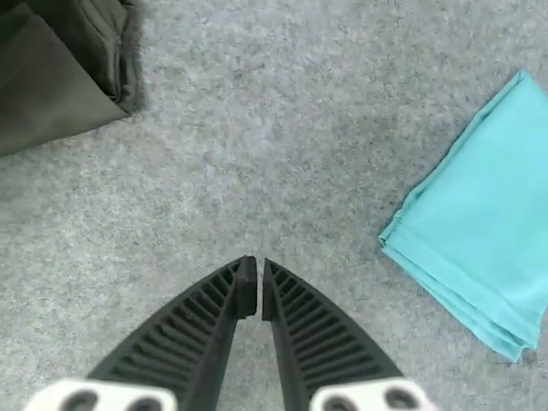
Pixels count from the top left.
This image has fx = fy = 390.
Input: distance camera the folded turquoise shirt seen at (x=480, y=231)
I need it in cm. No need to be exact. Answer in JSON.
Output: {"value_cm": 28}
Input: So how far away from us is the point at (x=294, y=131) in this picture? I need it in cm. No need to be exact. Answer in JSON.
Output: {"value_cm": 28}
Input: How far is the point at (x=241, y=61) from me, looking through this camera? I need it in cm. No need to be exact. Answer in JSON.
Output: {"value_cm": 28}
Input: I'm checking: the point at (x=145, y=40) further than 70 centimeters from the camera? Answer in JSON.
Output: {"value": false}
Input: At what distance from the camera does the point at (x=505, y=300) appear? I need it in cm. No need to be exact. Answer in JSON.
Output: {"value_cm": 28}
